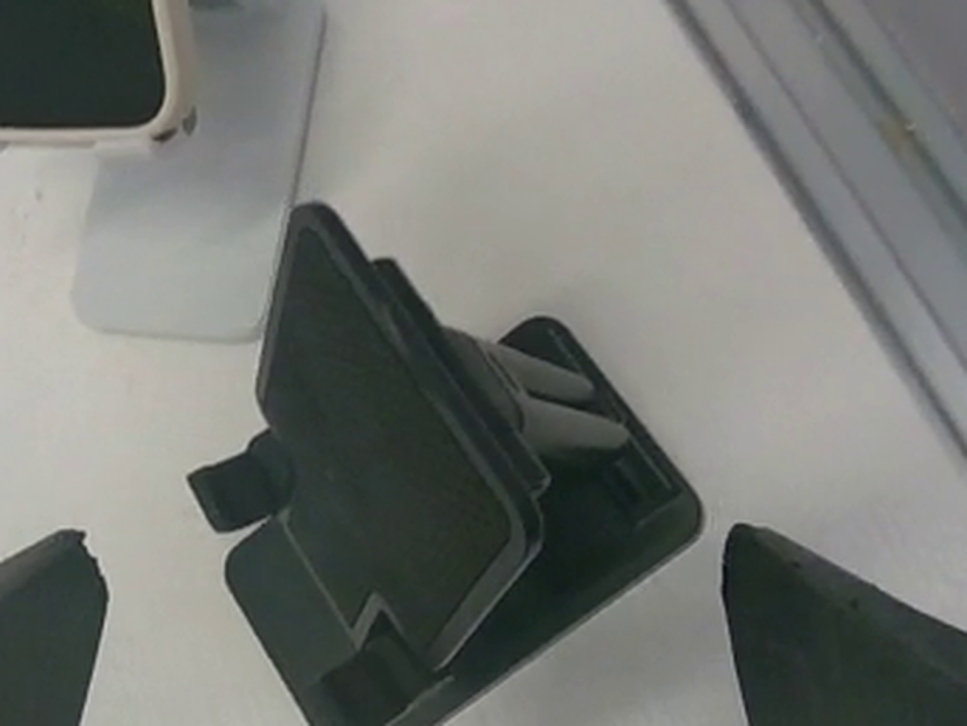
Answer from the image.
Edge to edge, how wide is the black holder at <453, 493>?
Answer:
About 0.112 meters.
